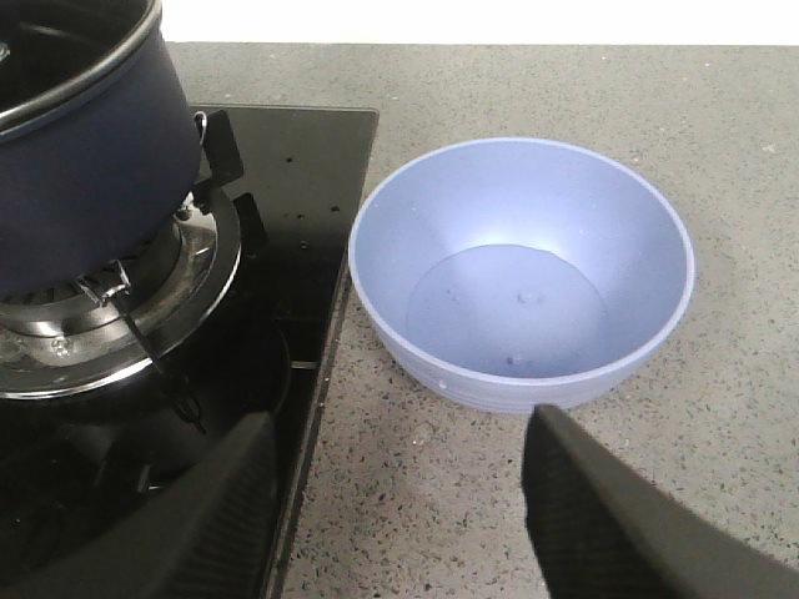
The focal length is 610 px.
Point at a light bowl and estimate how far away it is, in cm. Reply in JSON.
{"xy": [522, 268], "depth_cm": 34.1}
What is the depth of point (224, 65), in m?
0.52
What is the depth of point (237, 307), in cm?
34.1
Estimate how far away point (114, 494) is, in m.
0.27
